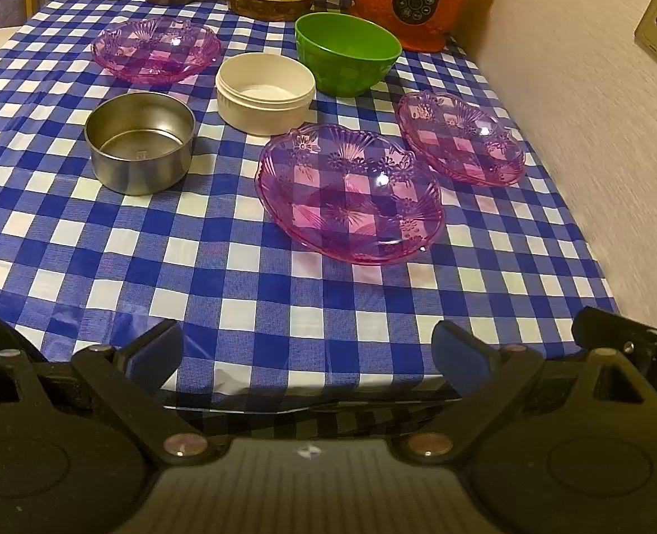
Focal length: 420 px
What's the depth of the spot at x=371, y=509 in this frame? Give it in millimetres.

Roughly 50 millimetres.

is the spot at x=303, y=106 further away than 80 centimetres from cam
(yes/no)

No.

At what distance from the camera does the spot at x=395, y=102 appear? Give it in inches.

Approximately 22.7 inches.

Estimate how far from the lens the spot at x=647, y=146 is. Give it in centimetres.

Roughly 38.5 centimetres.

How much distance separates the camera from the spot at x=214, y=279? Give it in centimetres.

It's roughly 34.2 centimetres from the lens.

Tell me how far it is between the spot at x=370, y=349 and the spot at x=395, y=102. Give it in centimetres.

approx 39.5 centimetres

